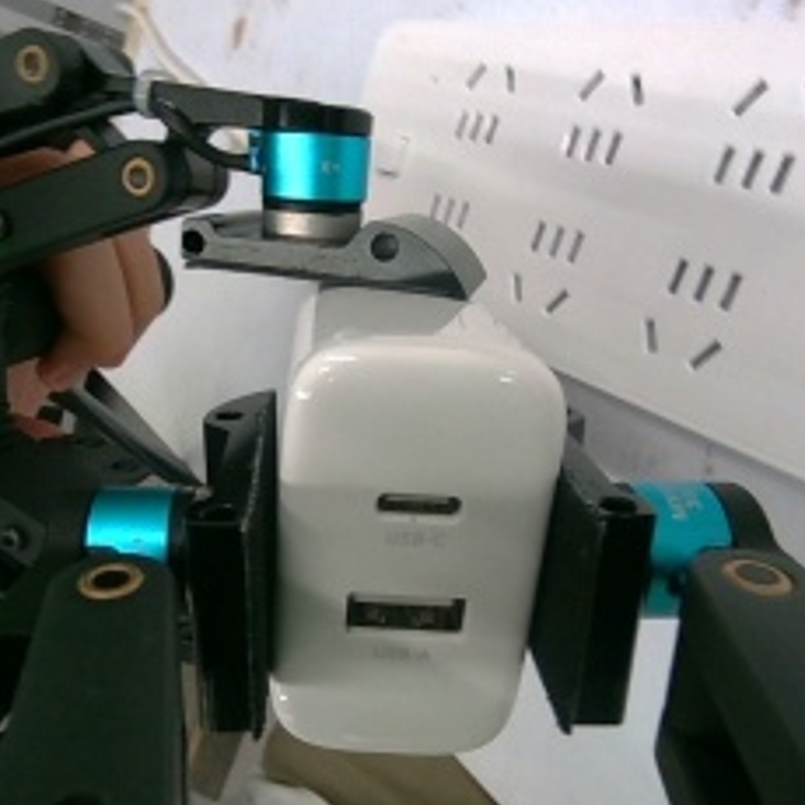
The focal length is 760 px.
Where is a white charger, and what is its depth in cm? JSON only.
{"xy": [425, 418], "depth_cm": 7.9}
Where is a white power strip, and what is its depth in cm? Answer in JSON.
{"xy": [736, 194], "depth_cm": 16.2}
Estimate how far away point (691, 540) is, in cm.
8.2
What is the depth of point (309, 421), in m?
0.080
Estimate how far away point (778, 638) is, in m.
0.061
